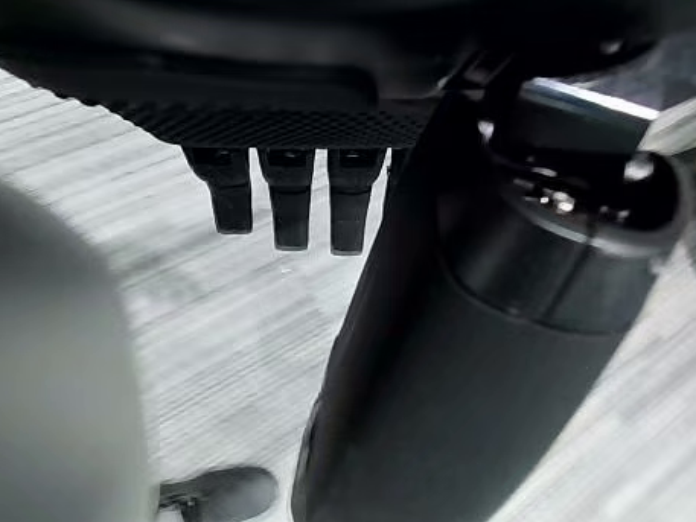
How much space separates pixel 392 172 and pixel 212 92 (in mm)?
44

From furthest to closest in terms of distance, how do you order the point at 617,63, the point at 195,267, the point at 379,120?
the point at 195,267, the point at 379,120, the point at 617,63

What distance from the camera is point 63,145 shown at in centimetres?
47.6

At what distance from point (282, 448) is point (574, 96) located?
56.3cm

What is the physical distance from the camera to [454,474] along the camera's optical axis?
0.07 meters

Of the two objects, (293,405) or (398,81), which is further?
(293,405)

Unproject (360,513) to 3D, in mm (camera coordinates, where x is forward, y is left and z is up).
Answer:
(75, -2, -40)

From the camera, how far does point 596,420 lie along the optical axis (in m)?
0.71

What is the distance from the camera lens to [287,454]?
1.810 feet

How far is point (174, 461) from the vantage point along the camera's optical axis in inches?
19.80

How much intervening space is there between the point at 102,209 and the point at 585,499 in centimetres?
75.1

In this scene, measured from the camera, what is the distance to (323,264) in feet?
1.91

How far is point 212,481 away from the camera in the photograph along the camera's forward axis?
0.52 metres

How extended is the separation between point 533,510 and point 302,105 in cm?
74.8

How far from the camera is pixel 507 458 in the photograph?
6.3 centimetres

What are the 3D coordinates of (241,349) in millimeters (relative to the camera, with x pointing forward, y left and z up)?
(539, 124, -103)

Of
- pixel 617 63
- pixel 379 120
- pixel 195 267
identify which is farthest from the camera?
pixel 195 267

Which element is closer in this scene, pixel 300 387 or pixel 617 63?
pixel 617 63

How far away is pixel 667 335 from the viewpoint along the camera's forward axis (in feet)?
2.57

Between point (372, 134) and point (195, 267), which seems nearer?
point (372, 134)

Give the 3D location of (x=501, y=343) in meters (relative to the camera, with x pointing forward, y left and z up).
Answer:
(0.051, -0.016, -0.009)

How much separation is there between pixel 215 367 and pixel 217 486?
128 millimetres

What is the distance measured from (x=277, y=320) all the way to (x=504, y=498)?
0.50m
